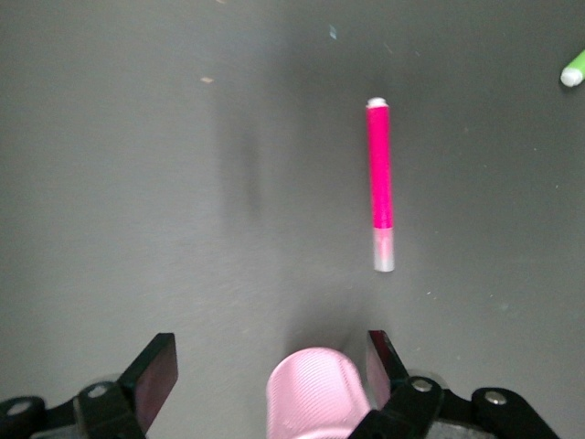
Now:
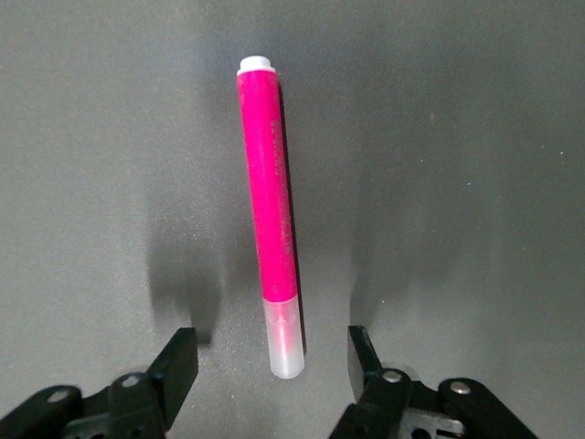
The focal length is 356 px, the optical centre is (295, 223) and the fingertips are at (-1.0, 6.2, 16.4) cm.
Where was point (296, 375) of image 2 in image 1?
[391, 270]
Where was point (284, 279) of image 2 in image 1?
[387, 215]
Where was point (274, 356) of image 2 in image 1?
[377, 260]
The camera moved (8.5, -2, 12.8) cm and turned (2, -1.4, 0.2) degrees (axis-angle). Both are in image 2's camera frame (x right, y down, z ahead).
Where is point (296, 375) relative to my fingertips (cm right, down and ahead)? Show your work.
Match in image 1: (391, 270)
Lens distortion: small
Corrected for the turn = (391, 270) rotated by (-2, 1.4, -0.2) degrees = (401, 283)
Parallax in x = 401 - 296 = 105 px
Pixels from centre = 401 - 295 = 106 px
Depth = (focal length × move right - pixels from centre × move ahead) / parallax = (356 × 8.5 - 106 × 12.8) / 105 = (3026 - 1356.8) / 105 = 1669.2 / 105 = 15.9 cm
Right of the camera = (x - centre x) × depth / focal length = (296 - 295) × 15.9 / 356 = 0.0 cm
Down from the camera = (y - centre y) × depth / focal length = (375 - 223) × 15.9 / 356 = 6.8 cm
From the fingertips = (right, down, depth) - fingertips = (0.0, 6.8, 15.9) - (-1.0, 6.2, 16.4) = (1.0, 0.6, -0.5) cm
Between the fingers? yes
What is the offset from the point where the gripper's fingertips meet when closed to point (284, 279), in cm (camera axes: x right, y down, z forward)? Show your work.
Match in image 1: (387, 215)
Lens distortion: small
Corrected for the turn = (387, 215) rotated by (-2, 1.4, -0.2) degrees = (396, 227)
Parallax in x = 396 - 284 = 112 px
Pixels from centre = 396 - 295 = 101 px
Depth = (focal length × move right - pixels from centre × move ahead) / parallax = (356 × 8.5 - 101 × 12.8) / 112 = (3026 - 1292.8) / 112 = 1733.2 / 112 = 15.5 cm
Right of the camera = (x - centre x) × depth / focal length = (284 - 295) × 15.5 / 356 = -0.5 cm
Down from the camera = (y - centre y) × depth / focal length = (279 - 223) × 15.5 / 356 = 2.4 cm
From the fingertips = (right, down, depth) - fingertips = (-0.5, 2.4, 15.5) - (-1.0, 6.2, 16.4) = (0.5, -3.8, -0.9) cm
Between the fingers? no
